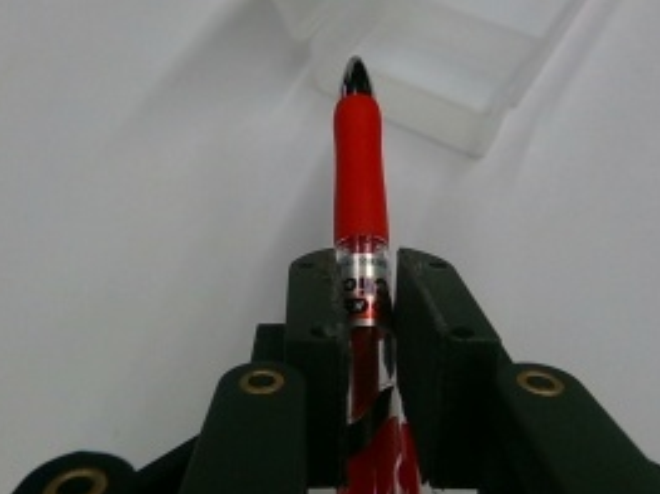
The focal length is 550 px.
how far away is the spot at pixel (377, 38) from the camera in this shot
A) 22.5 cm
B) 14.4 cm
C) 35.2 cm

A

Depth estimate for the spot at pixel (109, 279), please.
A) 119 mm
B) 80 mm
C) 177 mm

C

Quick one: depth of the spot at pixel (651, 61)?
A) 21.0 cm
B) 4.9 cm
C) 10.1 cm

A

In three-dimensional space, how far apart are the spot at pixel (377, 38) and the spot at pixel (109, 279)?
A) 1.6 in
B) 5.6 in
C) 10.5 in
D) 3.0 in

B

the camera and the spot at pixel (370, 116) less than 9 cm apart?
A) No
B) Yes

A

